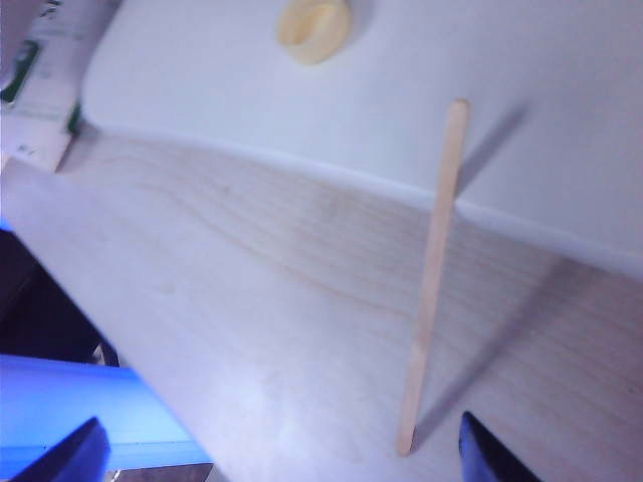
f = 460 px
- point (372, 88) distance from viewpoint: 7 in
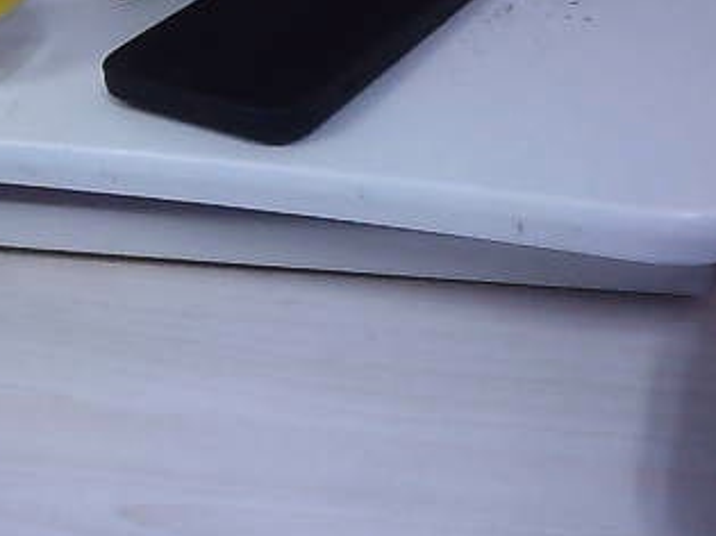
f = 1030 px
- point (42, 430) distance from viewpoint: 12 in
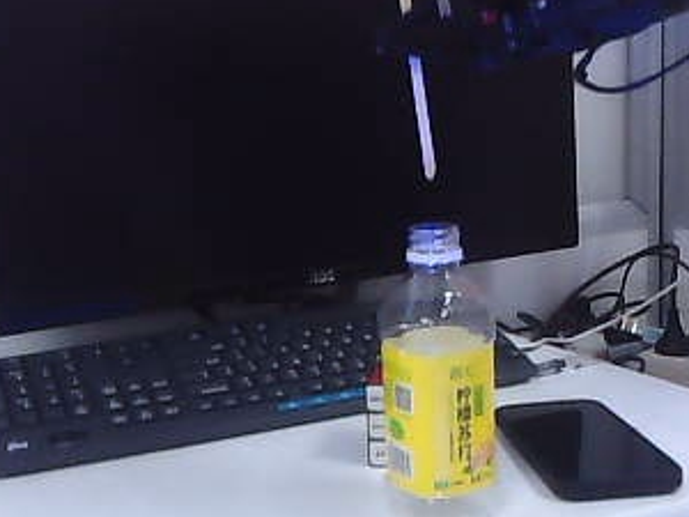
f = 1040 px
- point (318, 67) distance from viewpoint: 34 in
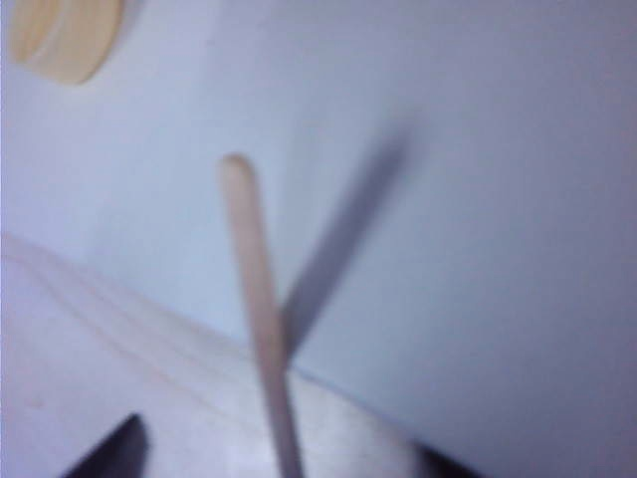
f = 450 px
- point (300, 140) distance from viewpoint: 3 in
